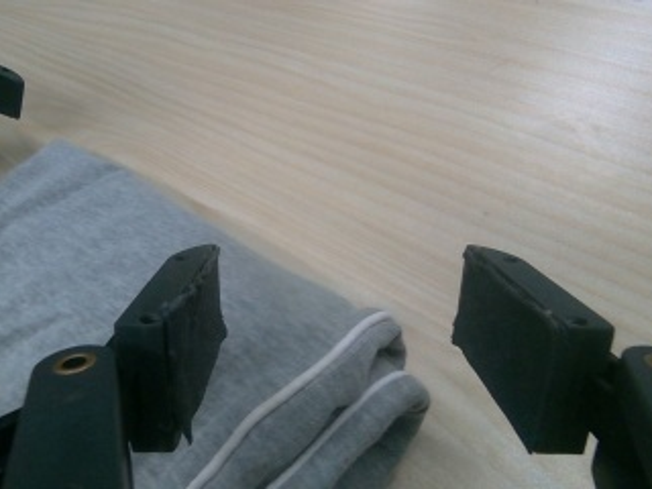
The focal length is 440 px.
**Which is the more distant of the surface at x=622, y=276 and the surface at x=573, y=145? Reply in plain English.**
Seen from the camera, of the surface at x=622, y=276 and the surface at x=573, y=145 the further one is the surface at x=573, y=145.

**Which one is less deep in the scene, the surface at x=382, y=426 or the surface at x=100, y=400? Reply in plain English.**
In the depth comparison of the surface at x=382, y=426 and the surface at x=100, y=400, the closer one is the surface at x=100, y=400.

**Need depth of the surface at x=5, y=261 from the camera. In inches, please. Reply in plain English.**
The distance between the camera and the surface at x=5, y=261 comes out to 7.4 inches.

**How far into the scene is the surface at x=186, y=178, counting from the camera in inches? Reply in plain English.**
From the look of it, the surface at x=186, y=178 is 8.7 inches from the camera.

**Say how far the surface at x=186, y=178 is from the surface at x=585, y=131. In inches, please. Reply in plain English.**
From the surface at x=186, y=178 to the surface at x=585, y=131 it is 7.4 inches.

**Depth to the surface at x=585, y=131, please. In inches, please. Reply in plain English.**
The scene depth at the surface at x=585, y=131 is 8.0 inches.

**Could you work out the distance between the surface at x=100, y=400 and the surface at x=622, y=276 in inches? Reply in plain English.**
From the surface at x=100, y=400 to the surface at x=622, y=276 it is 6.8 inches.

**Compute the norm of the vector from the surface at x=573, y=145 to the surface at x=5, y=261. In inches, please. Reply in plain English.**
A string stretched from the surface at x=573, y=145 to the surface at x=5, y=261 would measure 10.1 inches.

